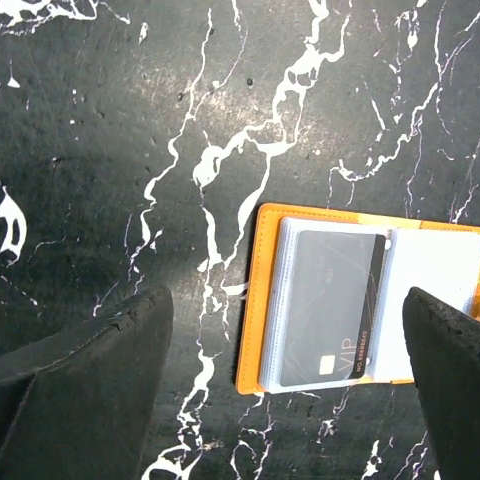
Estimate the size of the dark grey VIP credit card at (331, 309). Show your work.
Physical size: about 8.4 cm
Endpoints: (322, 382), (342, 233)
Size in the image = sqrt((342 - 322)^2 + (382 - 233)^2) = 150 px
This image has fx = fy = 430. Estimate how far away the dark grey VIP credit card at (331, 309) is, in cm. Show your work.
Depth = focal length * physical size / size in the image = 430 * 8.4 / 150 = 24.1 cm
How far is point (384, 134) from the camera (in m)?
0.240
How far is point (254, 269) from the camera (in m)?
0.223
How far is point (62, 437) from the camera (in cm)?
7.9
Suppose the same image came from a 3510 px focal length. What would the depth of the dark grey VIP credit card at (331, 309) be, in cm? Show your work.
Depth = focal length * physical size / size in the image = 3510 * 8.4 / 150 = 196.6 cm
